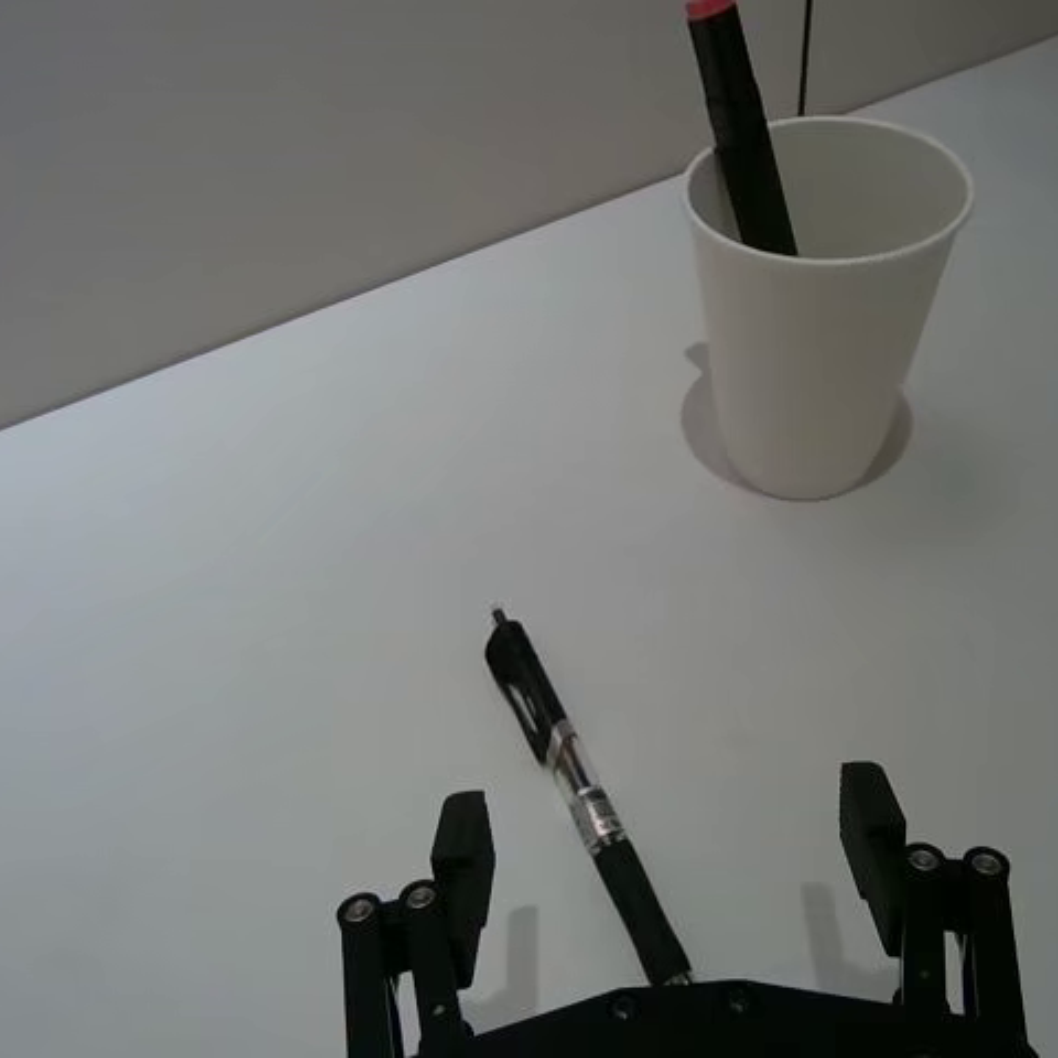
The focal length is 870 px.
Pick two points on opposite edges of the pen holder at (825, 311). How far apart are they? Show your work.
Real span: about 12.4 cm
Edge pixels: (730, 457), (855, 120)
Span in the image = sqrt((855 - 730)^2 + (457 - 120)^2) = 359 px
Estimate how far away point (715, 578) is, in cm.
30.8
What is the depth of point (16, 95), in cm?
32.4
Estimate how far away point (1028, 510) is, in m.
0.324
